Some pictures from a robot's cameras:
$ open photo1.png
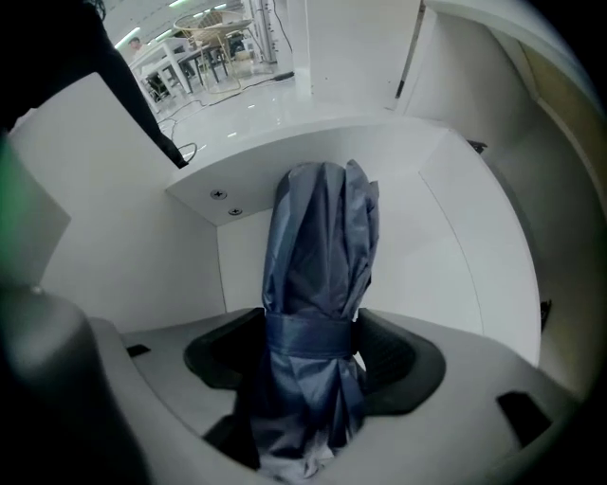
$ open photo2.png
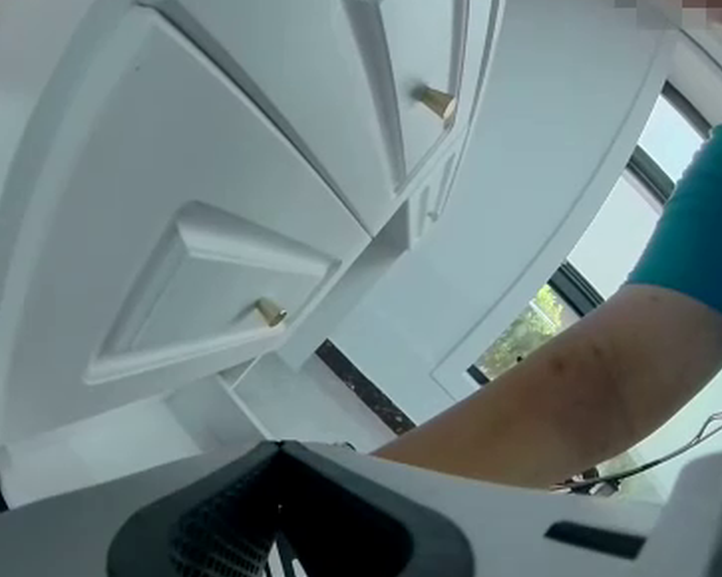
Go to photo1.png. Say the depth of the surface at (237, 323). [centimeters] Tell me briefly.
Roughly 6.5 cm.
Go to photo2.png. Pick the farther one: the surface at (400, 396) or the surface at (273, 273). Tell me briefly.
The surface at (400, 396), it's more distant.
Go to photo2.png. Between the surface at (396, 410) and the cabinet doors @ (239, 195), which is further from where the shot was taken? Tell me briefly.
The farther one is the surface at (396, 410).
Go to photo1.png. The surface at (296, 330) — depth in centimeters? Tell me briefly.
The camera is 6.8 cm from the surface at (296, 330).
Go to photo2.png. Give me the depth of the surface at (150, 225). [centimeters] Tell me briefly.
Roughly 9.9 cm.
